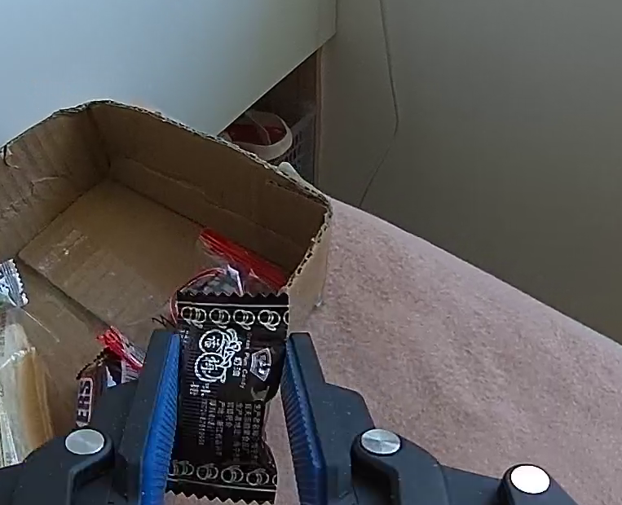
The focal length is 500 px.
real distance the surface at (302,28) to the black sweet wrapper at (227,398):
0.556 meters
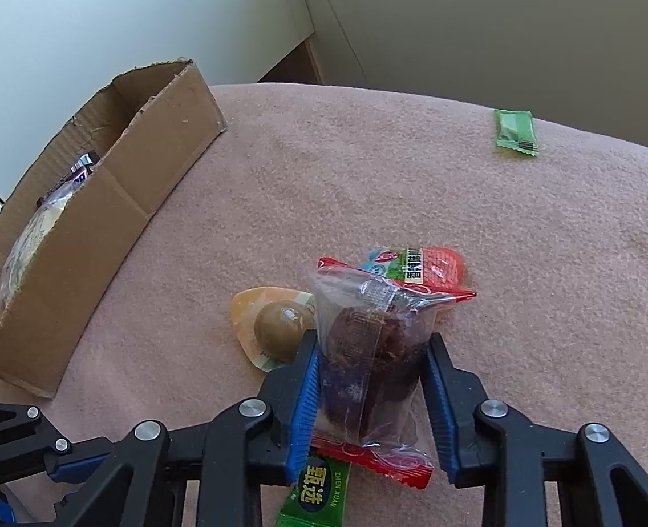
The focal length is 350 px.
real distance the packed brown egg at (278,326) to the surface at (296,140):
0.128 meters
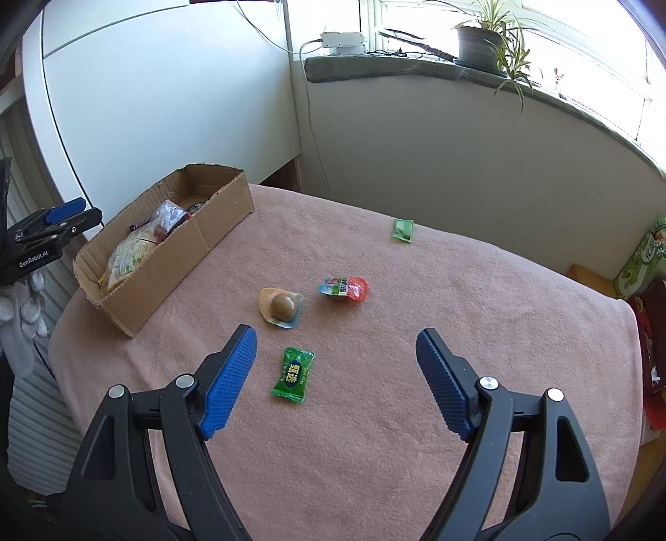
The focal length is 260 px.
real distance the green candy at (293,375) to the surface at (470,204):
0.636 meters
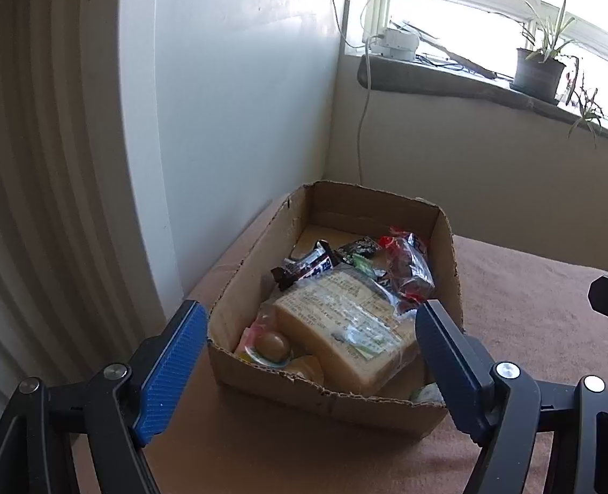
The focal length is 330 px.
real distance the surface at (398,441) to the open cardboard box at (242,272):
0.175 meters
